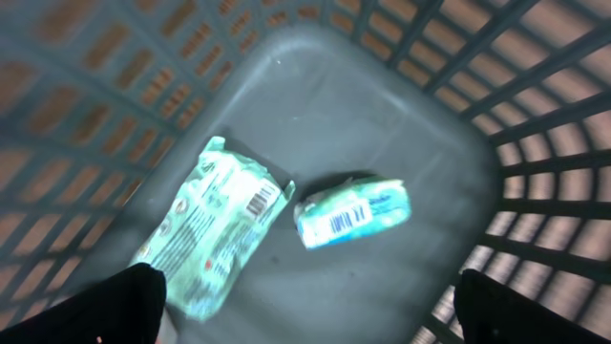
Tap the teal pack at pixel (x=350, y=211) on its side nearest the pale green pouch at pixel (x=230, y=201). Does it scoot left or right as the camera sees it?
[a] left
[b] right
[b] right

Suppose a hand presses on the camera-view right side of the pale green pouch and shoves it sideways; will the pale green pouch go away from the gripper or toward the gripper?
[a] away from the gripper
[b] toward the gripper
[a] away from the gripper

